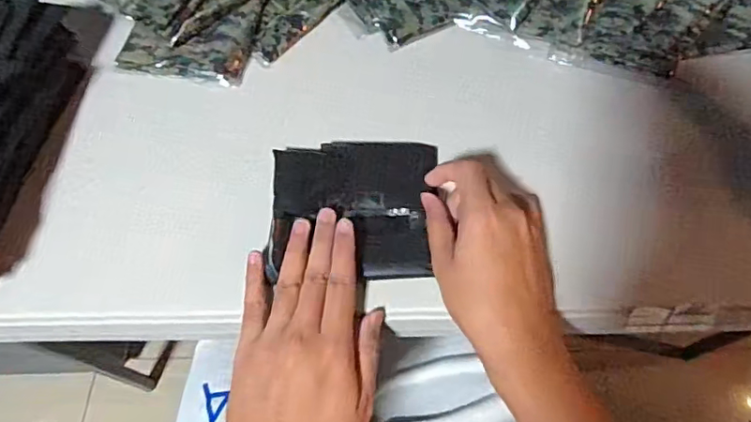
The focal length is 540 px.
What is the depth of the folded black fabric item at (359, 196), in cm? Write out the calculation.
Opposite edges: (263, 251), (429, 251)
Actual size ≈ 13.5 cm
Apparent size = 429 − 263 = 166 px
Depth = focal length × actual size / apparent size = 540 × 13.5 / 166 = 43.9 cm
